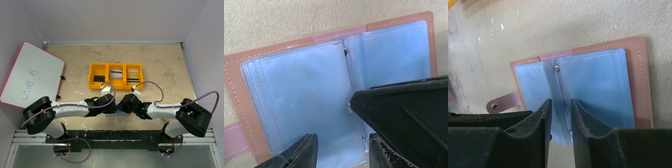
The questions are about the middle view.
How far is the fingertip position from the card holder @ (328,94)?
about 3.5 centimeters
